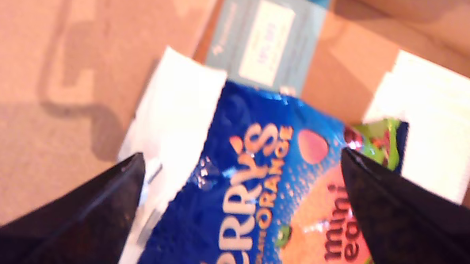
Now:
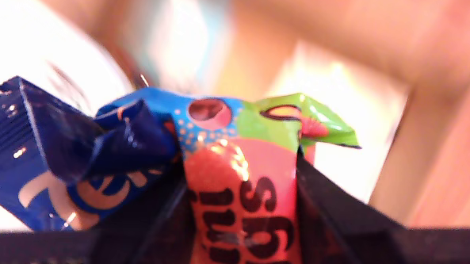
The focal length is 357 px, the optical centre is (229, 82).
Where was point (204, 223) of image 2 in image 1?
moved
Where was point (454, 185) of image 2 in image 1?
out of view
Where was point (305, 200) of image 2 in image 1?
on the gripper
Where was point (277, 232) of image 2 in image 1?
moved
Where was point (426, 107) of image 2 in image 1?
out of view
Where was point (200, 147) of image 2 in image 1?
moved
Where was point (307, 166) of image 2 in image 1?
on the gripper
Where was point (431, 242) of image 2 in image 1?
on the gripper
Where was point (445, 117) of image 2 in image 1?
out of view
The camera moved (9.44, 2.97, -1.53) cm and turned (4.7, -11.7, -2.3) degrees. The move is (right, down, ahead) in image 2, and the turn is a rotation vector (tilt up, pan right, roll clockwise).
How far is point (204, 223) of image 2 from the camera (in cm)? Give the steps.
Same point in image 1: it moved, so can't triangulate
Estimated depth ~ 9.3 cm
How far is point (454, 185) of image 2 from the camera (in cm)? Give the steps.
Same point in image 1: out of view, so can't triangulate
Estimated depth ~ 21.5 cm
